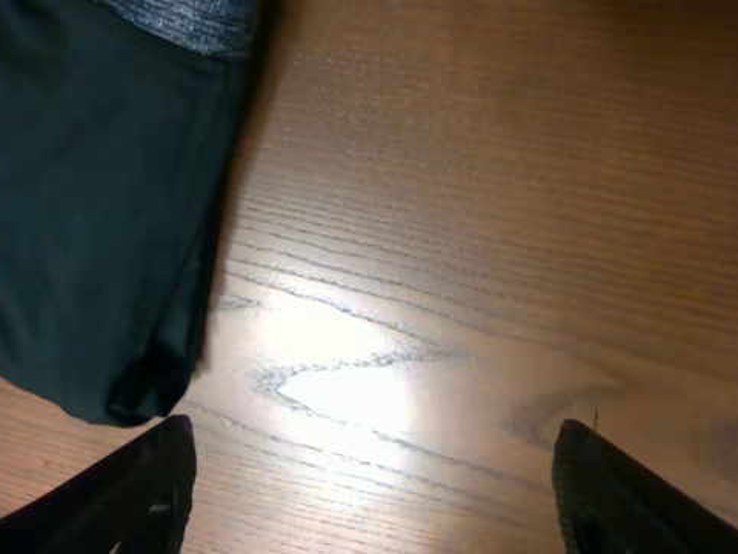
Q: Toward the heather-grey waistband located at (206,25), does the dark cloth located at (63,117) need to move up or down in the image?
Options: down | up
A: up
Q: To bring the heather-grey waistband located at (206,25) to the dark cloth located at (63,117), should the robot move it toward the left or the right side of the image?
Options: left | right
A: left
